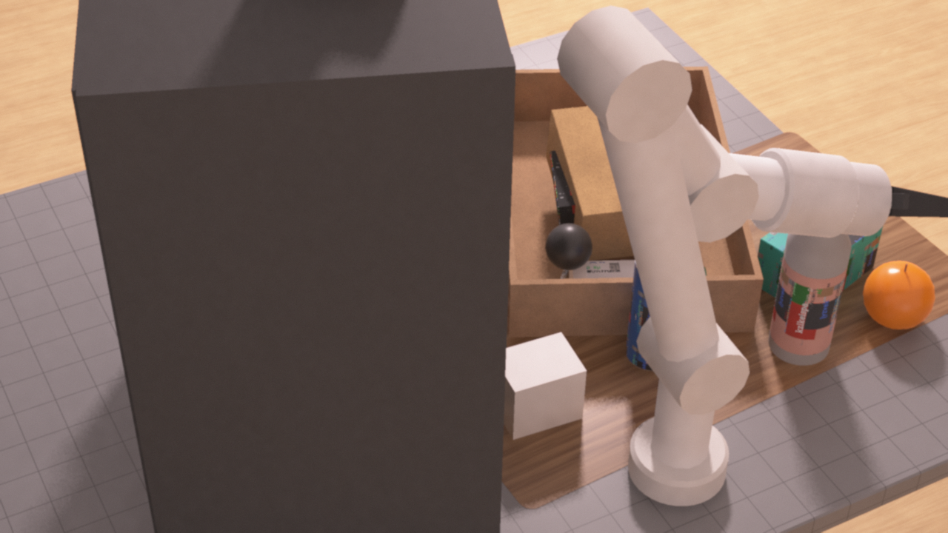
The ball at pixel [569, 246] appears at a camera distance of 1.69m.
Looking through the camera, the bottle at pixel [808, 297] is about 1.63m away.
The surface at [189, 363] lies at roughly 1.27m from the camera.
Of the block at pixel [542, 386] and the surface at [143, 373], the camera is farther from the block at pixel [542, 386].
